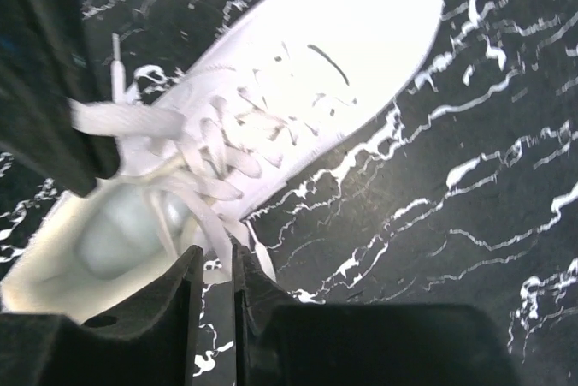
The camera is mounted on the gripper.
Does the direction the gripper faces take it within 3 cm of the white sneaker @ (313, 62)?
no
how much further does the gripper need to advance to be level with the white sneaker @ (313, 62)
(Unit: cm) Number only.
9.1
